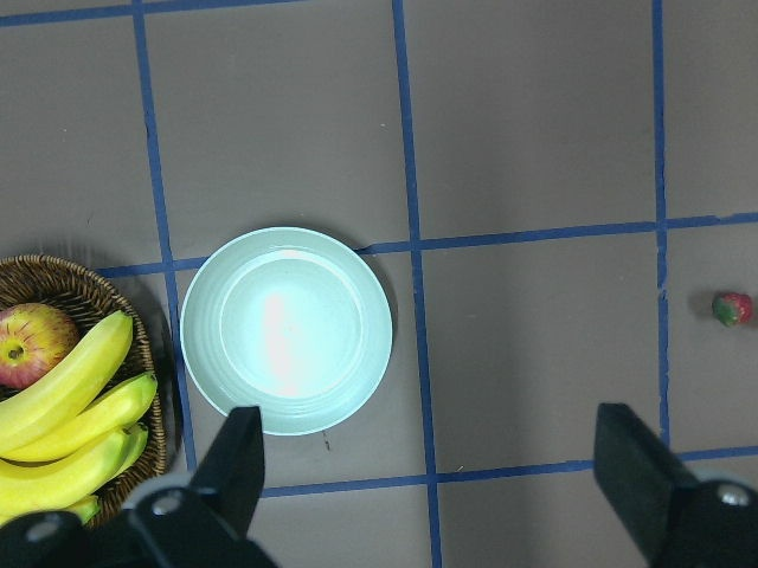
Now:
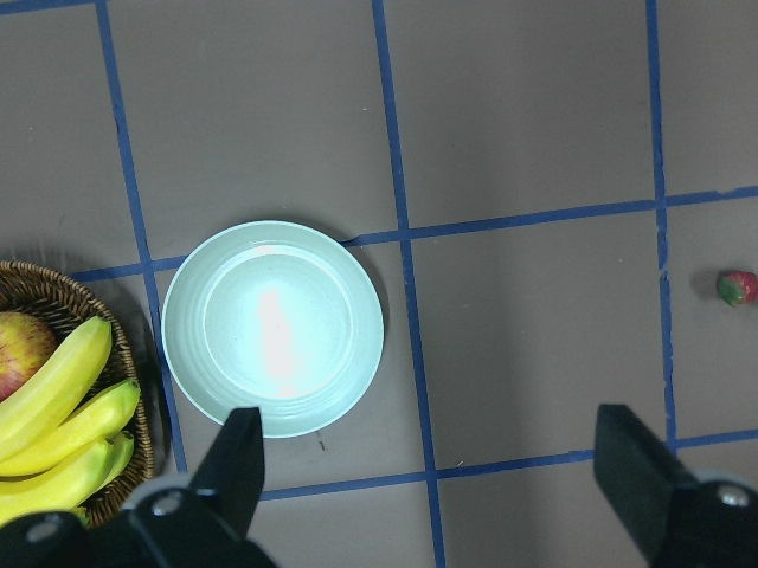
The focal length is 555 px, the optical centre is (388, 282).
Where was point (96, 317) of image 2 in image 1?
[119, 312]
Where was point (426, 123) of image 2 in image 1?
[441, 140]
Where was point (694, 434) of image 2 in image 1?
[686, 449]
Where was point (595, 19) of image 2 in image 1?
[604, 49]
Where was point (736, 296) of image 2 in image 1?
[730, 317]
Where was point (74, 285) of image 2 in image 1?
[99, 280]
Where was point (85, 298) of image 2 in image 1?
[109, 293]
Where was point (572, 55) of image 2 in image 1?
[582, 81]
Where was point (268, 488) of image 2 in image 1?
[272, 485]
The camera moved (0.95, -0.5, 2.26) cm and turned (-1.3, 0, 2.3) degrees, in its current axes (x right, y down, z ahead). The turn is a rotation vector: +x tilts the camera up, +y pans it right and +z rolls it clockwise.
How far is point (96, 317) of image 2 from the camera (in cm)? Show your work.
In image 1: (119, 312)
Lens distortion: small
Corrected for the turn = (119, 312) rotated by (1.3, 0, -2.3) degrees = (120, 310)
Disparity in x = 120 - 96 = 24 px
Pixels from centre = 120 - 388 = -268 px
Depth = (focal length * move right - pixels from centre * move ahead) / disparity = (555 * 0.95 - (-268) * 2.26) / 24 = (527.25 - (-605.68)) / 24 = 1132.93 / 24 = 47.2 cm
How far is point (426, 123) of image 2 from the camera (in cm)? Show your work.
In image 1: (441, 140)
Lens distortion: small
Corrected for the turn = (441, 140) rotated by (1.3, 0, -2.3) degrees = (435, 124)
Disparity in x = 435 - 426 = 9 px, too small to triangulate
Depth by eye ~ 49.8 cm
